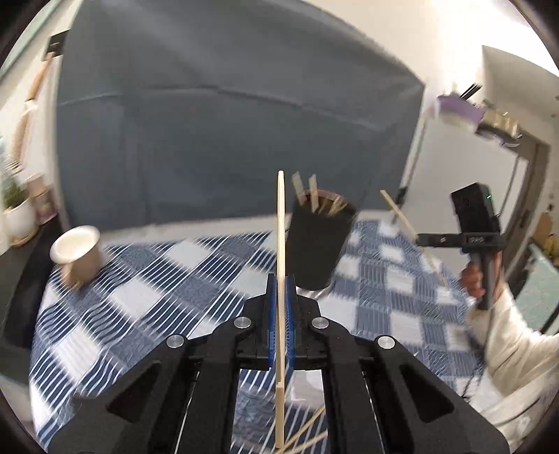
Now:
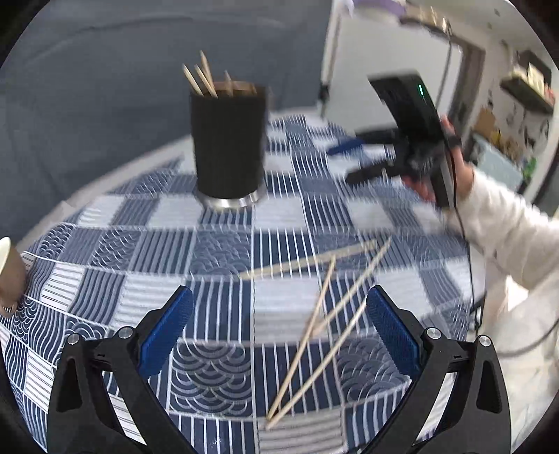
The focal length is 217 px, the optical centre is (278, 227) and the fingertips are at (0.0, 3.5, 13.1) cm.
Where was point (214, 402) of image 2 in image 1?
[242, 427]
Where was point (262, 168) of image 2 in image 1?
[335, 273]
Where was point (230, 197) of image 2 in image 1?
[304, 287]
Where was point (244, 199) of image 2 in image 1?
[313, 292]
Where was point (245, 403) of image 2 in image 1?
[262, 435]
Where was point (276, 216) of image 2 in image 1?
[332, 314]
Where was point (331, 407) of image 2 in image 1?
out of view
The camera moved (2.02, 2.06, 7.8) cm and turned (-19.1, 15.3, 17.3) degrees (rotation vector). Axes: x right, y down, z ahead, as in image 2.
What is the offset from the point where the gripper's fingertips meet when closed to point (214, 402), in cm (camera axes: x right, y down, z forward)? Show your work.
In image 1: (242, 427)
Lens distortion: too large to triangulate
Depth ≈ 12.7 cm
Right of the camera ≈ -5.2 cm
Down from the camera ≈ 14.2 cm
Offset = (right, down, depth) - fingertips = (-5.2, 14.2, 12.7) - (0.0, 3.5, 13.1) = (-5.2, 10.7, -0.4) cm
If I closed now, would that point be between the fingertips? no
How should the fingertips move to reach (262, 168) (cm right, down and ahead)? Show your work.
In image 1: (335, 273)
Lens distortion: too large to triangulate
Depth ≈ 29.6 cm
Right of the camera ≈ -2.2 cm
Down from the camera ≈ -8.4 cm
Offset = (right, down, depth) - fingertips = (-2.2, -8.4, 29.6) - (0.0, 3.5, 13.1) = (-2.2, -11.9, 16.5) cm
If I closed now, would that point be between the fingertips? no
